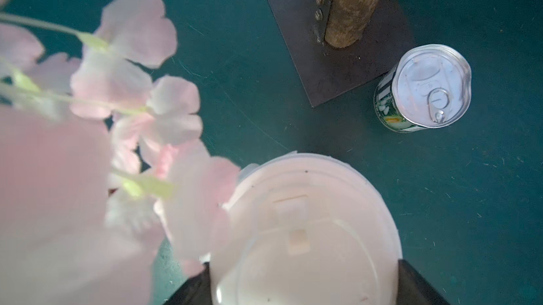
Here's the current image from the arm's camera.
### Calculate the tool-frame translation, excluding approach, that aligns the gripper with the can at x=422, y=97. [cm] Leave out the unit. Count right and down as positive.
(11.8, -4.1)

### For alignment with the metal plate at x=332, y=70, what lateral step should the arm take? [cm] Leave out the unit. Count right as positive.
4.1

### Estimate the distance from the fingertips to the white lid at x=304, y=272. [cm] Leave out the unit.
1.4

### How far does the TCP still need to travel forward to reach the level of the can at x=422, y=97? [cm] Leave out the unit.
15.3

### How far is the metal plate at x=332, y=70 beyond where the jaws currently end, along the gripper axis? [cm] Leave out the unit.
22.8

